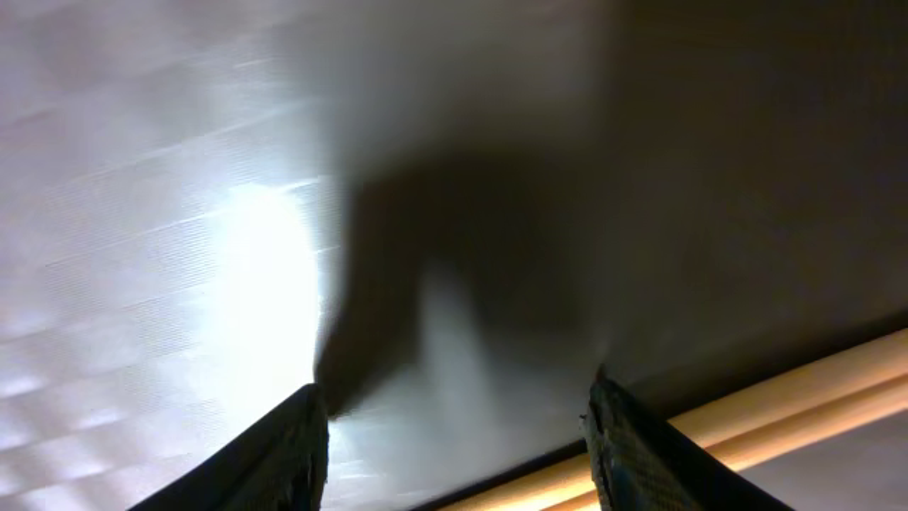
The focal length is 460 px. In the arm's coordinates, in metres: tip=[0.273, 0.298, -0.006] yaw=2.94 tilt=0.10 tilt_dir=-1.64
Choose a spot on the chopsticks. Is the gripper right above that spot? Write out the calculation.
Chopsticks: at (795, 395)
Spot straight below the gripper: (449, 412)
Offset right in the picture ≈ 0.070 m
Offset up in the picture ≈ 0.006 m
Picture right, in the arm's axes = (cos(yaw), sin(yaw)) = (cos(2.94), sin(2.94)) = (-0.980, 0.200)
Picture up, in the arm's axes = (-sin(yaw), cos(yaw)) = (-0.200, -0.980)
Move = offset right * picture right + offset up * picture up = 0.070 * (-0.980, 0.200) + 0.006 * (-0.200, -0.980) = (-0.070, 0.008) m
Target = tip + move = (0.273, 0.298) + (-0.070, 0.008) = (0.203, 0.306) m
Distance to move = sqrt((-0.070)^2 + 0.008^2) = 0.070 m
Lined up (within 0.02 m)? 0.070 >= 0.02, so no
